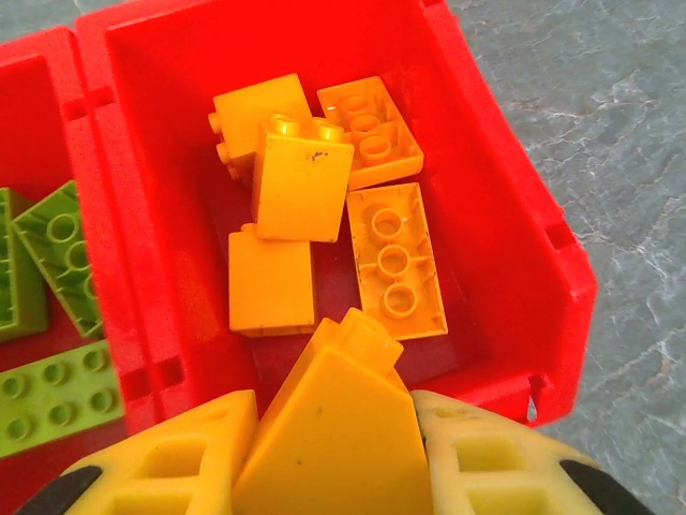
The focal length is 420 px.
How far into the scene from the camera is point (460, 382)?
157 millimetres

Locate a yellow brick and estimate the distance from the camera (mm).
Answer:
(343, 408), 64 mm

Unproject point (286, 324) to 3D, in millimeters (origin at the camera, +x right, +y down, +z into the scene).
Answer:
(-19, 24, 155)

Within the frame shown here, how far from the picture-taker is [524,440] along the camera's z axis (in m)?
0.067

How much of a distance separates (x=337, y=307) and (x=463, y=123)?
3.65 inches

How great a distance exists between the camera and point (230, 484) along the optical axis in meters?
0.058

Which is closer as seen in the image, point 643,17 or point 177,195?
point 177,195

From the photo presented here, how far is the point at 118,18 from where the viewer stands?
0.139m

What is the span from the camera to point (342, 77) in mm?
192

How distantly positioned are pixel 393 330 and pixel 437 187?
0.061 metres

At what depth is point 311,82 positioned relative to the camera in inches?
7.49

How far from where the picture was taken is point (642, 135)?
20.9cm

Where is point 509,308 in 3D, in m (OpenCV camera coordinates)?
(0.060, 0.017, 0.147)

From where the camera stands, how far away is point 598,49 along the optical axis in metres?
0.222

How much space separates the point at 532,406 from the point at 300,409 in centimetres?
11.7

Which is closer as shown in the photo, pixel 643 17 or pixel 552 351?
pixel 552 351

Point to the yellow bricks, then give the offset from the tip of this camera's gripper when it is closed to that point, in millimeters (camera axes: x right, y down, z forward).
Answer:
[300,193], offset (-15, -59, 62)

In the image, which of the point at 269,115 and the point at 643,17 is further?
the point at 643,17

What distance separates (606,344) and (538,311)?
8.3cm
